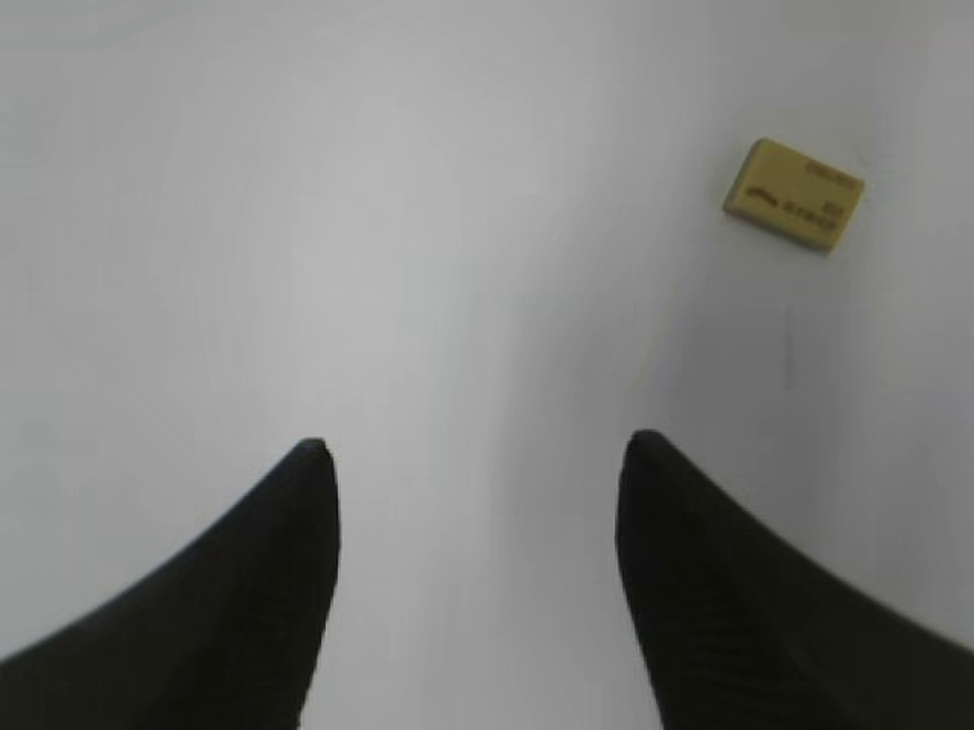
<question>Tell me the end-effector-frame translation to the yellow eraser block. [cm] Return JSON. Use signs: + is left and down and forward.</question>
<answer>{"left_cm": -8.6, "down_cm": -2.4, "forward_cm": 10.2}</answer>
